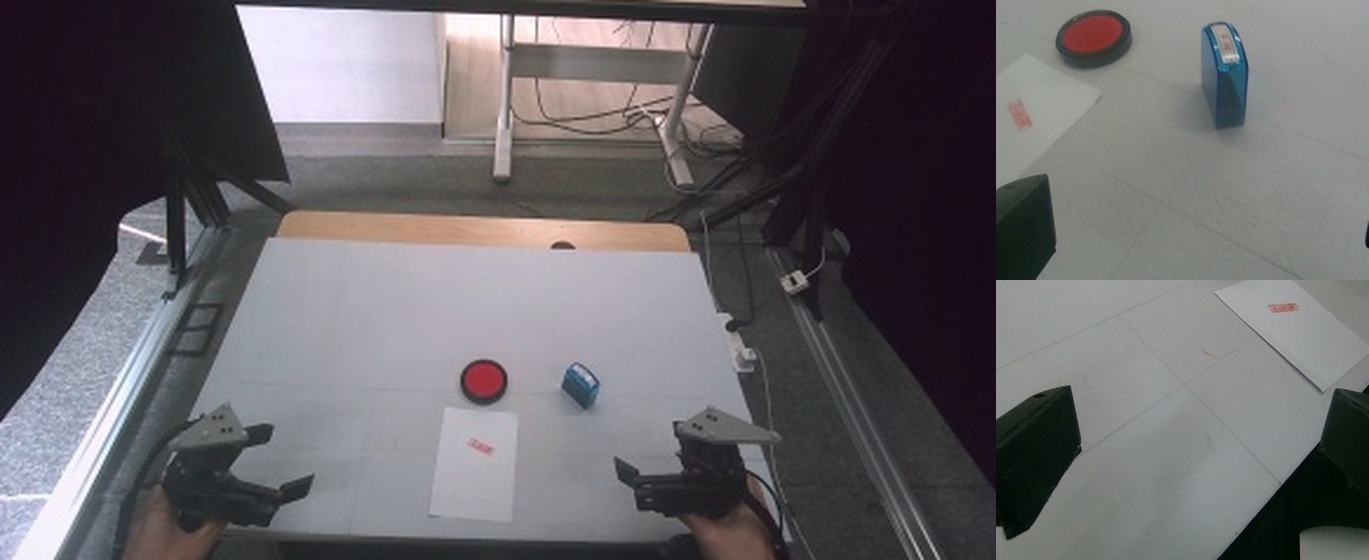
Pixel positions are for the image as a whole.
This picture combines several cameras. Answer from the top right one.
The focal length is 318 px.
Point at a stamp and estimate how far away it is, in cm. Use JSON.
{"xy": [1224, 75], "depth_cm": 18.9}
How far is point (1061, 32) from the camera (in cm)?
29.1
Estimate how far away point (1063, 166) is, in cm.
22.7
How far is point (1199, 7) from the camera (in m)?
0.313
